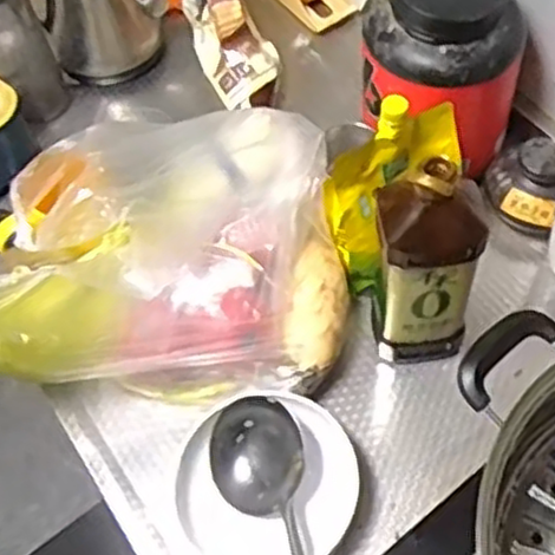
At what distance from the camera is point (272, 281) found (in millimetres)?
787

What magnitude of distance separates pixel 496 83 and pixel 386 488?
0.38 meters

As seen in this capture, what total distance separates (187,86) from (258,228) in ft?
1.13

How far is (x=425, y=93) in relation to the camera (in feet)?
2.48

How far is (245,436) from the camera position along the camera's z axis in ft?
2.49

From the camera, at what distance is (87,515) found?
1.52 meters

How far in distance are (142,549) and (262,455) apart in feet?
0.42

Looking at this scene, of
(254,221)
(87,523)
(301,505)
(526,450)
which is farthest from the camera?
(87,523)

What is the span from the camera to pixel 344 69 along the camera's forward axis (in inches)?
40.01

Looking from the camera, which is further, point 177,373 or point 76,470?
point 76,470

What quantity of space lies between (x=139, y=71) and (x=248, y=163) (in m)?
0.28

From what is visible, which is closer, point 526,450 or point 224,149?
point 526,450

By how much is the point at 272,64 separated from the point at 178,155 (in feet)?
0.82

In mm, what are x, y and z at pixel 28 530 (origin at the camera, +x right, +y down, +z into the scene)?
(-418, 419, 1526)

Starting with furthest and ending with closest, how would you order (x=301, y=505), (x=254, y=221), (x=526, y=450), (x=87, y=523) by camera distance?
(x=87, y=523)
(x=254, y=221)
(x=301, y=505)
(x=526, y=450)

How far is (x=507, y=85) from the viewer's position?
31.00 inches

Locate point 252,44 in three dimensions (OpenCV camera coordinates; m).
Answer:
(-0.031, -0.281, 0.977)

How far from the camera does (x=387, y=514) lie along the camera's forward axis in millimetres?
749

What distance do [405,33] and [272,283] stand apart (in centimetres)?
26.4

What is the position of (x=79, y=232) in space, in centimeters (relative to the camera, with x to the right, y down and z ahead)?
(-17.3, -4.2, 74.6)

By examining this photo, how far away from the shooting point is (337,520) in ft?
2.31

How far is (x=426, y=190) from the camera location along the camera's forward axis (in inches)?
23.38

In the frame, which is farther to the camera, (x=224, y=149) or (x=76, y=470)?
(x=76, y=470)
